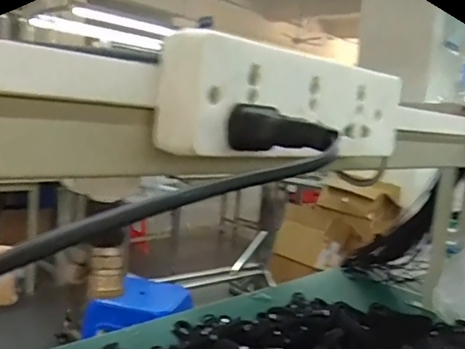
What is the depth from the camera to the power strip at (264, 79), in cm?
26.3
